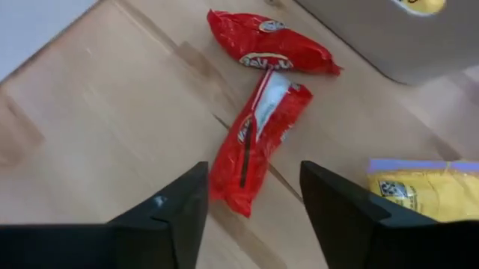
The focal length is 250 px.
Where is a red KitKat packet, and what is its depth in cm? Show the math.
Position in the image: (278, 101)
Endpoints: (225, 200), (288, 80)
Apparent size = √((288 − 225)² + (200 − 80)²) = 136 px
Real size ≈ 7.6 cm
Distance = focal length × real size ÷ apparent size = 250 × 7.6 ÷ 136 = 14.0 cm
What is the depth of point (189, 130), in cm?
15.3
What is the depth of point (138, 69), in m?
0.161
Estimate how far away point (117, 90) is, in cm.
16.0
